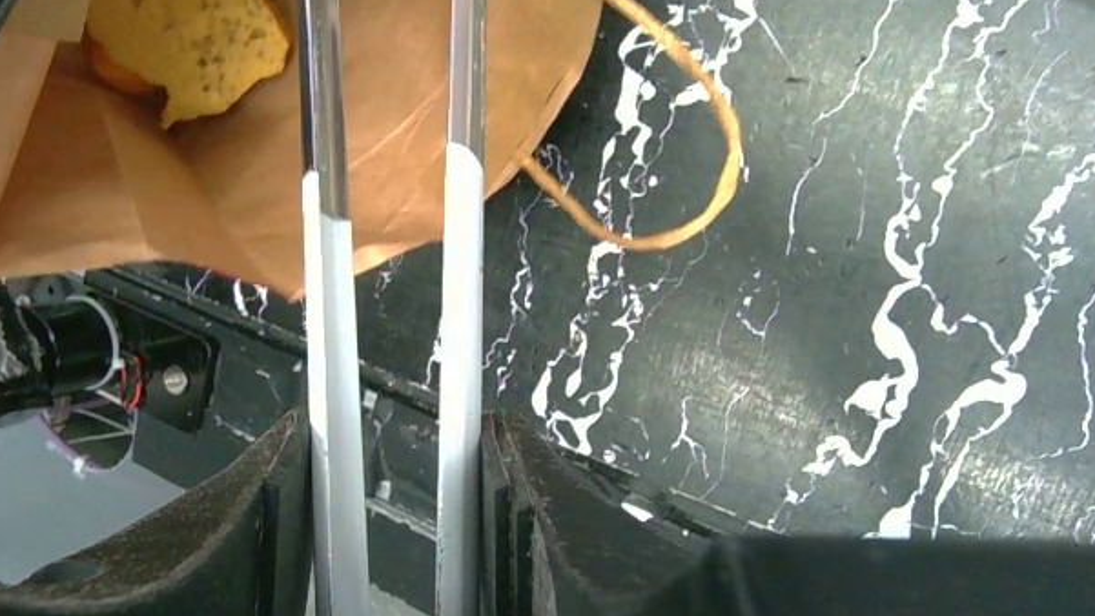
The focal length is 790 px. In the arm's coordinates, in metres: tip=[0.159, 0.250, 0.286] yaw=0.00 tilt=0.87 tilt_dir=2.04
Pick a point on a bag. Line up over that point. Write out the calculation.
Bag: at (88, 190)
Going straight down, the gripper lands at: (401, 427)
Offset right in the picture ≈ -0.182 m
Offset up in the picture ≈ 0.051 m
Picture right, in the arm's axes = (cos(yaw), sin(yaw)) = (cos(0.00), sin(0.00)) = (1.000, 0.000)
Picture up, in the arm's axes = (-sin(yaw), cos(yaw)) = (0.000, 1.000)
Move = offset right × picture right + offset up × picture up = -0.182 × (1.000, 0.000) + 0.051 × (0.000, 1.000) = (-0.182, 0.051) m
Target = tip + move = (0.159, 0.250) + (-0.182, 0.051) = (-0.023, 0.301) m
Distance to move = √((-0.182)² + 0.051²) = 0.189 m
Lined up before moving (within 0.02 m)? 0.189 ≥ 0.02, so no
